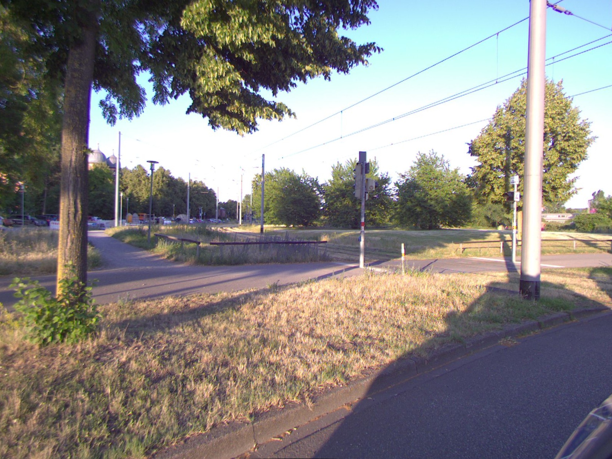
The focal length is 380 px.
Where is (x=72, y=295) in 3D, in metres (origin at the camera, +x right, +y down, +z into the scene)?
(-4.26, 1.15, 6.85)

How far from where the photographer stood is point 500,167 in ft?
81.5

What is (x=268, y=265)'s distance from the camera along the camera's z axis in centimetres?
1240

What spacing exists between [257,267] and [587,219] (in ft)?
266

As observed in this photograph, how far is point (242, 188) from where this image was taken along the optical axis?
64489 millimetres

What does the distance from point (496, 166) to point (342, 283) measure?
19.4 metres

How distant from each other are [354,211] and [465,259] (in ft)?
105

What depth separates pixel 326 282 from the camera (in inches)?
343

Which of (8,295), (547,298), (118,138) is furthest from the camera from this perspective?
(118,138)

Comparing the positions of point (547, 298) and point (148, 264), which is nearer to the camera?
point (547, 298)

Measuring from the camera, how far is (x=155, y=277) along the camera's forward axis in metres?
9.13

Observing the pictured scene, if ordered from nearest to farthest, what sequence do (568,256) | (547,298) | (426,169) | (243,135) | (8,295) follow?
(243,135) < (8,295) < (547,298) < (568,256) < (426,169)

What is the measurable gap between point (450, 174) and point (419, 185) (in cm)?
386

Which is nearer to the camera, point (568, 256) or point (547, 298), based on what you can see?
point (547, 298)

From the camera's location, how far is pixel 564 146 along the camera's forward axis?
20.8 metres

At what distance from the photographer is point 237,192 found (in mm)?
64225

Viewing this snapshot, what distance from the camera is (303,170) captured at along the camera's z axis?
5625 centimetres

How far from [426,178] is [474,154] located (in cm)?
2633

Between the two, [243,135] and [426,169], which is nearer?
[243,135]

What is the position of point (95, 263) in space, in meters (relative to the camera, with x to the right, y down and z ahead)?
(-5.75, 0.89, 10.25)

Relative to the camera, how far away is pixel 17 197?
50.8 m

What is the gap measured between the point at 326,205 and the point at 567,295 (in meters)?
44.7

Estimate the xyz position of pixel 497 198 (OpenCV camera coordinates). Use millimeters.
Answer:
(11666, -1812, 23459)
